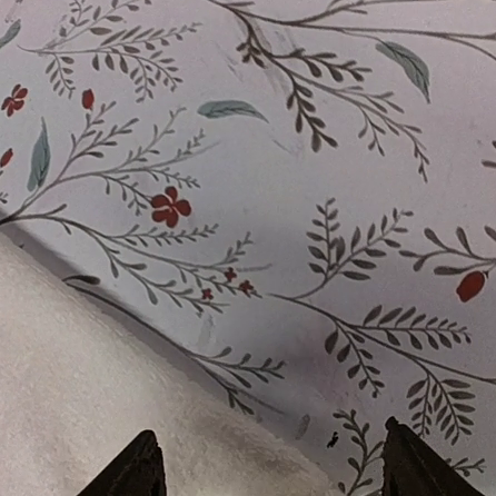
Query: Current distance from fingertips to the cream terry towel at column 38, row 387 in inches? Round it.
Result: That's about 4 inches.
